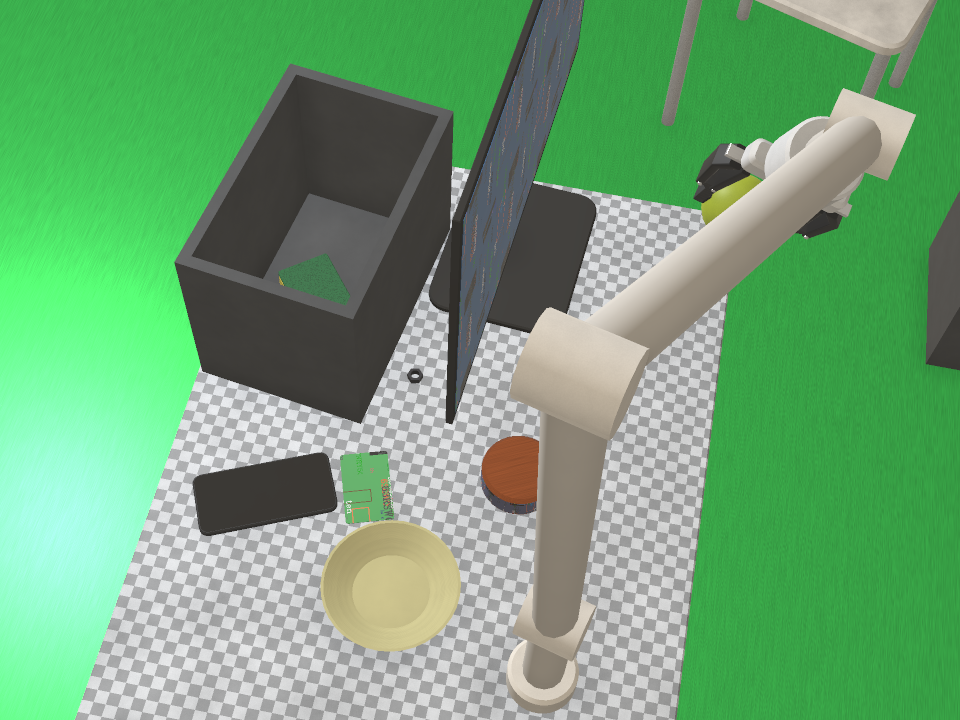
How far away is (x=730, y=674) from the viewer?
2.382 m

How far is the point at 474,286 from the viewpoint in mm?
1407

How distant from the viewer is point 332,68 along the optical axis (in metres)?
3.079

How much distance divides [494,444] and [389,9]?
186.8 cm

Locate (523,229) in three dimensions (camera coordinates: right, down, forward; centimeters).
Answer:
(5.5, -16.4, 174.4)

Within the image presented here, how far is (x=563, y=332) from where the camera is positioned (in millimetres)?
763

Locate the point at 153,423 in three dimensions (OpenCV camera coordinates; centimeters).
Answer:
(-61.0, 11.9, 259.6)

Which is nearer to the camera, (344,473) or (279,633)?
(279,633)

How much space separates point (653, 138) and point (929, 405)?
81.9cm

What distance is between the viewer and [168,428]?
259.1 centimetres

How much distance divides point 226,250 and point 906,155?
1.924 m

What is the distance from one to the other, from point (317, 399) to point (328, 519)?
0.142 metres

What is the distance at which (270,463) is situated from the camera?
1561 mm

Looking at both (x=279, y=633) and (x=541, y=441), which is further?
(x=279, y=633)

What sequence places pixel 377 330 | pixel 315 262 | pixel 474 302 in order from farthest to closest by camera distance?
pixel 315 262 → pixel 377 330 → pixel 474 302

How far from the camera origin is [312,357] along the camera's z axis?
1.510m

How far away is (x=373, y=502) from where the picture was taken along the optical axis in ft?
5.082

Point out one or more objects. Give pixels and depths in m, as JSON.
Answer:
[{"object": "plate", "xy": [390, 585], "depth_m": 1.495}, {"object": "phone", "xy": [264, 494], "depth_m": 1.541}]
